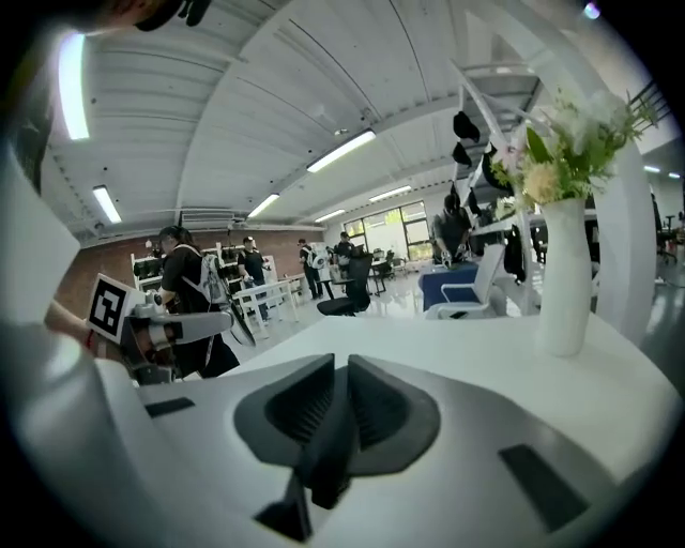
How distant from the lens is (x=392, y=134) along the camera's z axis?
2231 mm

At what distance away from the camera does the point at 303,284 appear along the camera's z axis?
5286 millimetres

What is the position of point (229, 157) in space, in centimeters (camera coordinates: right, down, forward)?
(-184.3, -185.4, 190.7)

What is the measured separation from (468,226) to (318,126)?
2480 mm

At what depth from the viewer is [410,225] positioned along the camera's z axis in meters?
4.72

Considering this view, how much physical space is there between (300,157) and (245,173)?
1.08m

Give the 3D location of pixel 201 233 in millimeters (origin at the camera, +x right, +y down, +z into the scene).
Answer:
(-3862, -1091, 3430)

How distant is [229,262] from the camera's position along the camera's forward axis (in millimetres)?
3609

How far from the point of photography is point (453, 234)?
5.796 feet

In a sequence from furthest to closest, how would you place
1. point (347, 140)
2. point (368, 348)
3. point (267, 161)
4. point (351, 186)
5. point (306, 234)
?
point (306, 234) > point (351, 186) > point (267, 161) > point (347, 140) > point (368, 348)

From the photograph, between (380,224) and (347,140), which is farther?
(380,224)

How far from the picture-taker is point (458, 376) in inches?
8.07

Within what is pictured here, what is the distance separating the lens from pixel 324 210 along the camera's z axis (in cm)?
481.1

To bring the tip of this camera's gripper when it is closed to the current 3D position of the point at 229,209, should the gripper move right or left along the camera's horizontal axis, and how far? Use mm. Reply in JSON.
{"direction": "left", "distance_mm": 3018}

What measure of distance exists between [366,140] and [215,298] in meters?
2.56

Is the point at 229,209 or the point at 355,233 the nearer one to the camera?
the point at 229,209

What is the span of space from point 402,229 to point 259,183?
13.370 ft

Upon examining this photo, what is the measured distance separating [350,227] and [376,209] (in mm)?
992

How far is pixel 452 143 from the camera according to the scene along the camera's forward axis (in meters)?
2.50

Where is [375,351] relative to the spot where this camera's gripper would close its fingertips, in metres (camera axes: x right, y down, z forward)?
(0.073, 0.120, 0.233)

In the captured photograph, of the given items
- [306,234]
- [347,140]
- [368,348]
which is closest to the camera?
[368,348]

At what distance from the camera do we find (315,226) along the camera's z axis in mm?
5322

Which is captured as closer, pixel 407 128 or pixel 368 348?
pixel 368 348

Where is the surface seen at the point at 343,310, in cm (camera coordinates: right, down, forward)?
(-2.9, 41.9, 182.3)

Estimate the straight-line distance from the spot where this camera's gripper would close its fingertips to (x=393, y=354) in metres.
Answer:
0.26

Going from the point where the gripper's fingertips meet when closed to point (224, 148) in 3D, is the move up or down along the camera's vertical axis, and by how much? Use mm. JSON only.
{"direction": "up", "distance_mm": 1903}

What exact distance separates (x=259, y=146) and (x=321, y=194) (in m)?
2.44
